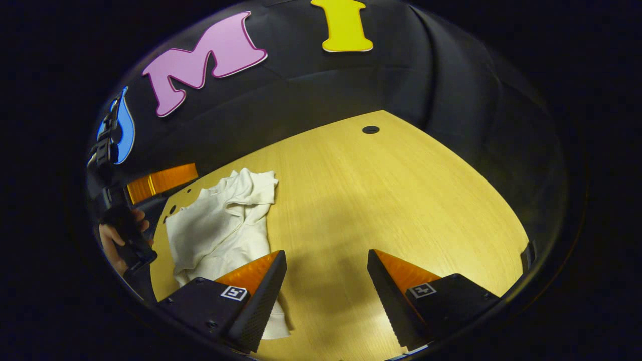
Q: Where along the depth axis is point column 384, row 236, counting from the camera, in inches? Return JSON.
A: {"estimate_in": 9.0}
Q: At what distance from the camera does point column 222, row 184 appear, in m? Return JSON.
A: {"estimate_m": 0.436}
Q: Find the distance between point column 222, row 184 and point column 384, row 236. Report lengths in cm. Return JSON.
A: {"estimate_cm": 47.0}
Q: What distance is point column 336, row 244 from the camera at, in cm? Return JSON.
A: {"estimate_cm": 24.1}
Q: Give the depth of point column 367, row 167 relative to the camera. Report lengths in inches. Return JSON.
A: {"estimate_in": 13.8}
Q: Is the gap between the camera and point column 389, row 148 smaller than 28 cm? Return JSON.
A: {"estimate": false}
